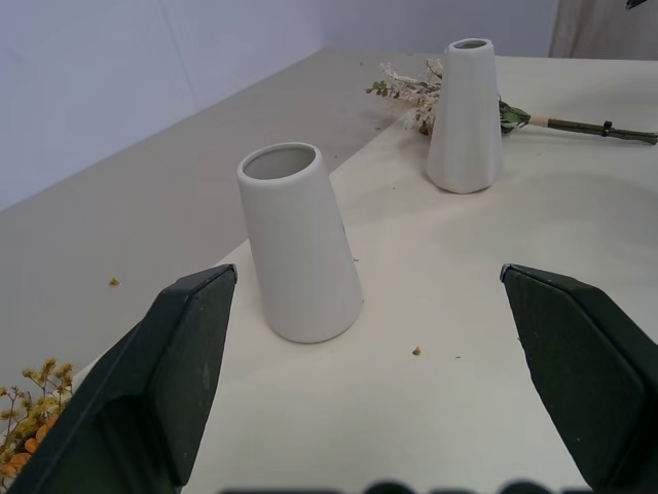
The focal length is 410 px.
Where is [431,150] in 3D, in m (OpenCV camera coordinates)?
(0.114, -0.110, 0.448)

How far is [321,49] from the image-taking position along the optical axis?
97.1cm

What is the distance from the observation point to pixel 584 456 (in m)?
0.07

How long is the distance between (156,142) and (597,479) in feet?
2.52

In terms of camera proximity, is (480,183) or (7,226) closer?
(480,183)

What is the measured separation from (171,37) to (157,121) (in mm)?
144

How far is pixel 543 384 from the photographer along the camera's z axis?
85 millimetres

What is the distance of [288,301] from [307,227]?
0.209 ft

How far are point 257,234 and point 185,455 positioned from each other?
21.6 cm

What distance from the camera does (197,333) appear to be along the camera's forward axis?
0.249 feet

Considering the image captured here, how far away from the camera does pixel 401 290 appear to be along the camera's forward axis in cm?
34.8

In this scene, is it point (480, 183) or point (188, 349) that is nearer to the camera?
point (188, 349)

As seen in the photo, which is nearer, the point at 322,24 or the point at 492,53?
the point at 492,53

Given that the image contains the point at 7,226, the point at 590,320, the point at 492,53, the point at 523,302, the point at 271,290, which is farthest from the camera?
the point at 7,226

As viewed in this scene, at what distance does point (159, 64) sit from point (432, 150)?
513 mm

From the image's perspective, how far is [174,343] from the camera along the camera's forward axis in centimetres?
6.6

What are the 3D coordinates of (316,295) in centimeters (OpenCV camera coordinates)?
(-0.9, 3.4, 29.6)

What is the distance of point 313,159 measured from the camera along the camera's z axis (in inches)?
10.71

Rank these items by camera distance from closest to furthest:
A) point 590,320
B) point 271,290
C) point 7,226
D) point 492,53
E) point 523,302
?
point 590,320
point 523,302
point 271,290
point 492,53
point 7,226

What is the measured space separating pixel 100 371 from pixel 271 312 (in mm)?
259

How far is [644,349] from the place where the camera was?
63mm

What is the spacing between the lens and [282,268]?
0.939 ft

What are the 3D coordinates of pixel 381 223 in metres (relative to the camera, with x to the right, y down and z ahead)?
(0.056, -0.027, 0.426)
